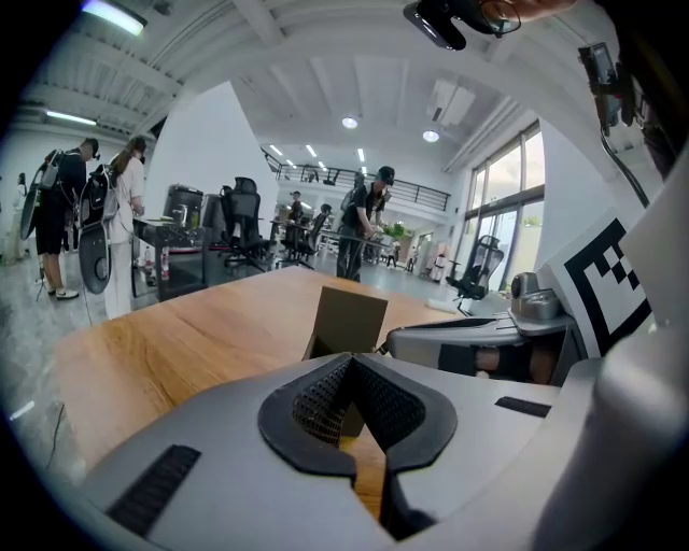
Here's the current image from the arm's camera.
i need the depth for the spot at pixel 198,251
I need it in inches. Just the number.
80.2
For this image, determine the depth of the spot at pixel 339,287. I need it in inches. Just the number.
29.0
the spot at pixel 402,304 vs the spot at pixel 349,301, which is further away
spot at pixel 402,304
Is the spot at pixel 438,202 nearer than 100 inches to the camera or not? Answer yes or no.
no
Is the spot at pixel 368,291 in excess of 20 inches from the lens? Answer yes or no.
yes
Compute the depth of the spot at pixel 215,228 in camera coordinates. I need it in inches. Just the number.
92.5
I need the actual distance from the spot at pixel 402,304 to the spot at pixel 438,202, not the on-screen one. I need it in inches. Just the number.
244.0
